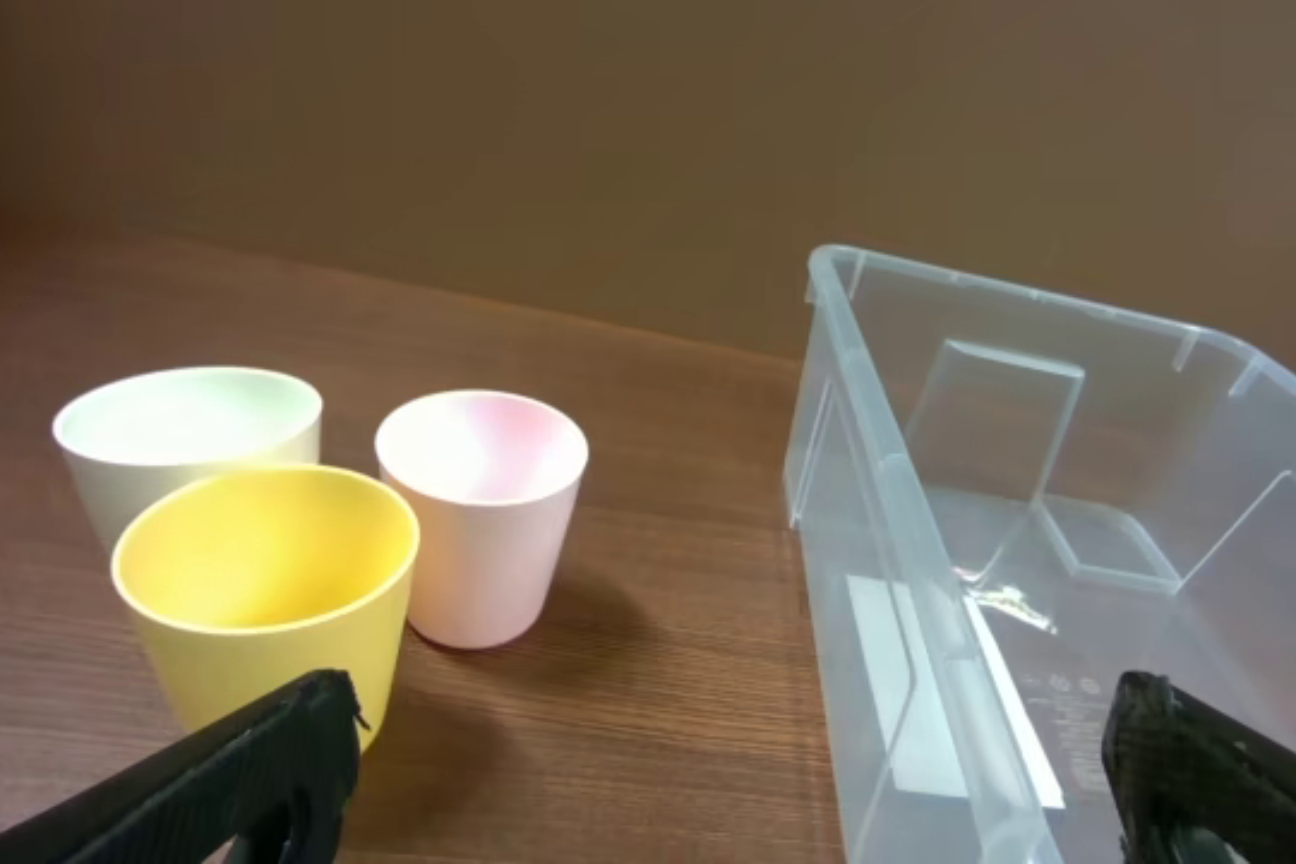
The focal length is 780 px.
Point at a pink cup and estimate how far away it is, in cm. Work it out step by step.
Pixel: (481, 447)
Edges: (470, 392), (518, 634)
Size in pixels = sqrt((518 - 470)^2 + (634 - 392)^2) = 247 px
Real size: about 10.0 cm
Distance from the camera = focal length * real size / size in pixels = 780 * 10.0 / 247 = 31.6 cm
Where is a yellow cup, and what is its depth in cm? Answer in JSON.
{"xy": [262, 562], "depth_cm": 25.4}
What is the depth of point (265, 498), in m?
0.247
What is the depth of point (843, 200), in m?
0.560
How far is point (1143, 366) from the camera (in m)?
0.488
